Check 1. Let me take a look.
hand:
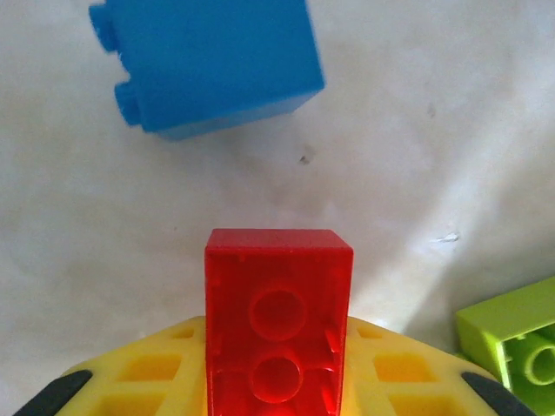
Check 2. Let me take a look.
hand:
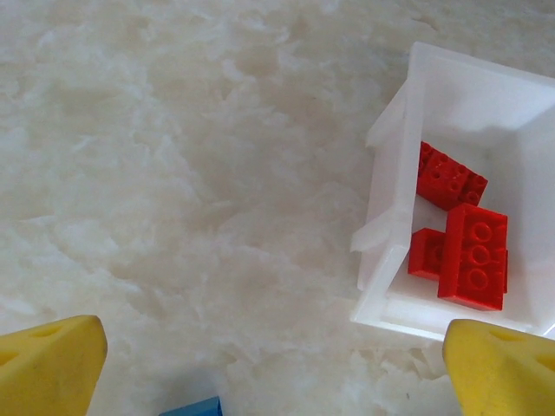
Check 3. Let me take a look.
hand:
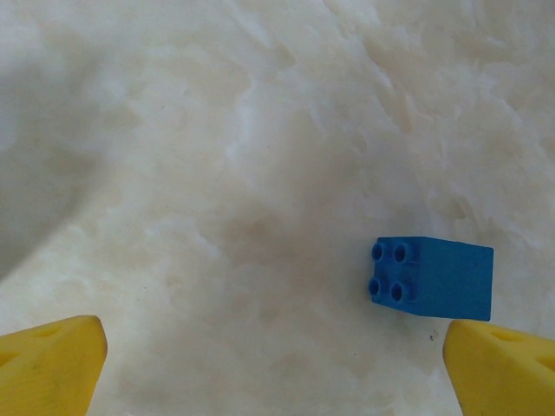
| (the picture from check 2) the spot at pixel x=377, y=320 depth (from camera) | 21 cm |
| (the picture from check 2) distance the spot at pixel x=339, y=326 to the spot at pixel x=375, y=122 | 16 cm |
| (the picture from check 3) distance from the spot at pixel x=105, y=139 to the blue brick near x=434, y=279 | 14 cm |
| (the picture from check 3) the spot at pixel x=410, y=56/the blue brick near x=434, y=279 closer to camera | the blue brick near x=434, y=279 |
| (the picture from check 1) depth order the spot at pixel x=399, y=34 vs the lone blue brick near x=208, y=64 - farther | the spot at pixel x=399, y=34 |
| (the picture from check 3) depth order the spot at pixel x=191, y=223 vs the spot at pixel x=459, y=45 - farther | the spot at pixel x=459, y=45 |
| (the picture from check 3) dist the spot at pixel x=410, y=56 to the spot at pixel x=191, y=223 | 15 cm |
